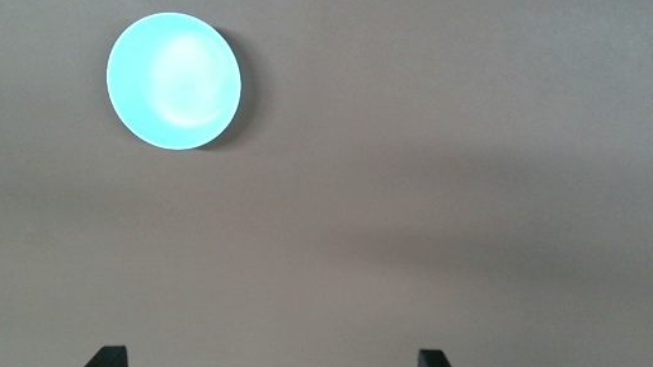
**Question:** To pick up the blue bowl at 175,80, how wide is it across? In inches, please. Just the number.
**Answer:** 4.7

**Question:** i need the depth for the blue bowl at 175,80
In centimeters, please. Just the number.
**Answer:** 47.0

